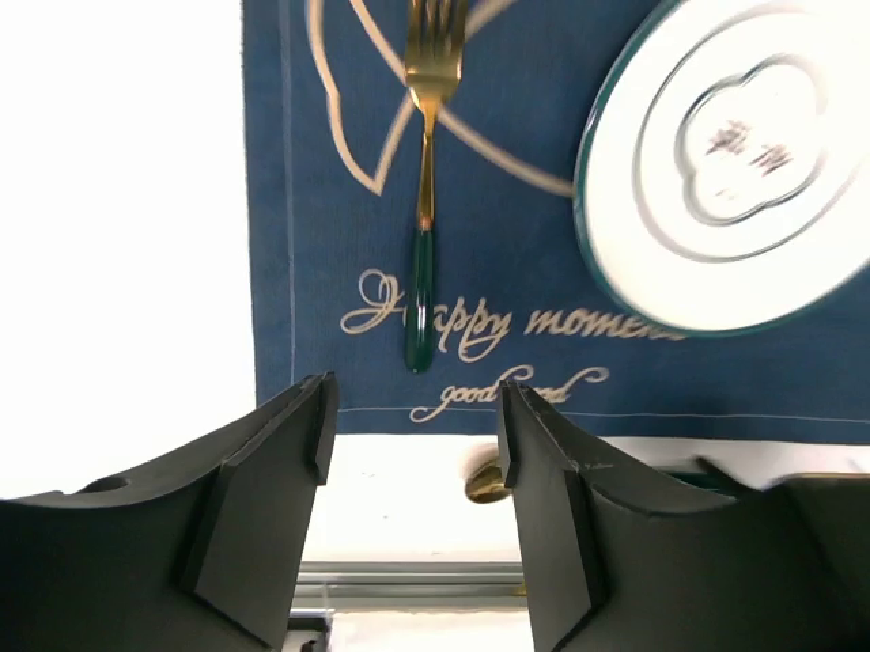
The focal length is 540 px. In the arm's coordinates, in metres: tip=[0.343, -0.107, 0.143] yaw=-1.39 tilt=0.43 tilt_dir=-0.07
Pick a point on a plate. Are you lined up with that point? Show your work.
Plate: pixel (723, 184)
Going straight down, the gripper lands at: (395, 247)
Offset right in the picture ≈ 0.162 m
Offset up in the picture ≈ 0.029 m
Picture right, in the arm's axes = (cos(yaw), sin(yaw)) = (cos(-1.39), sin(-1.39)) = (0.180, -0.984)
Picture up, in the arm's axes = (-sin(yaw), cos(yaw)) = (0.984, 0.180)
Move = offset right · picture right + offset up · picture up = 0.162 · (0.180, -0.984) + 0.029 · (0.984, 0.180) = (0.058, -0.154) m
Goal = tip + move = (0.343, -0.107) + (0.058, -0.154) = (0.401, -0.261) m
Length of the move = √(0.058² + (-0.154)²) = 0.165 m
Lined up (within 0.02 m)? 0.165 ≥ 0.02, so no
